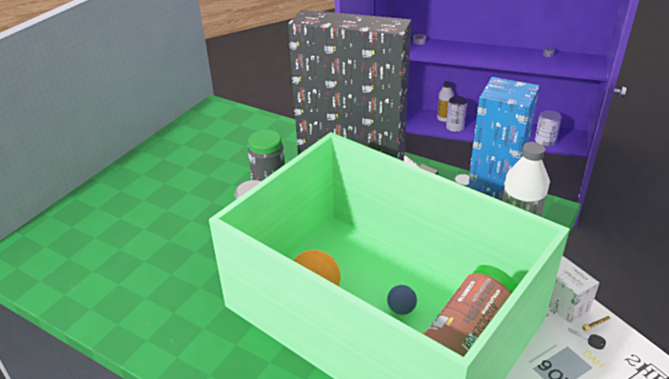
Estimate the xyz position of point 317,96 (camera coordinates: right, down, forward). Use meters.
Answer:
(-0.029, -0.154, 1.041)

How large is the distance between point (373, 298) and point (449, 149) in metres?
1.444

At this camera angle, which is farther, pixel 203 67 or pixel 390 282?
pixel 203 67

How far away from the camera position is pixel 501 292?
768 mm

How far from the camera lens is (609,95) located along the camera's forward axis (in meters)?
1.678

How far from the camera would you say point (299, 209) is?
98.1 cm

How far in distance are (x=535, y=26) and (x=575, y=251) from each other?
0.806 m

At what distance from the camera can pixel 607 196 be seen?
207.0cm

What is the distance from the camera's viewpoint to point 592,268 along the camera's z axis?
1820mm

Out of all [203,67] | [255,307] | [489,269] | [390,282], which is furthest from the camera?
[203,67]

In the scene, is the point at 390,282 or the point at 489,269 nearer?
the point at 489,269

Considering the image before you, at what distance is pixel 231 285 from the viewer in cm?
88.5

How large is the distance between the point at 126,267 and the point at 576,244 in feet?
4.532

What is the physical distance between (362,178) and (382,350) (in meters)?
0.329

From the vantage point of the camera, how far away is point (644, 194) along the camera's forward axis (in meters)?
2.073

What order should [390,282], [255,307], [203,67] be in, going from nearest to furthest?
[255,307]
[390,282]
[203,67]

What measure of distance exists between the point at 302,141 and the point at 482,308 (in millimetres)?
477

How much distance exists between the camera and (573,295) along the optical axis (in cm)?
86.9

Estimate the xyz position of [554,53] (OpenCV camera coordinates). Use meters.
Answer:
(0.757, -0.468, 2.196)

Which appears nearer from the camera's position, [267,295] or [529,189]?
[267,295]

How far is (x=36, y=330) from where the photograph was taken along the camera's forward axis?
1196mm

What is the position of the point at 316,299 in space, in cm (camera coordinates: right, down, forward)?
(-2.2, 13.2, 75.8)

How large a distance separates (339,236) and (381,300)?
153 millimetres
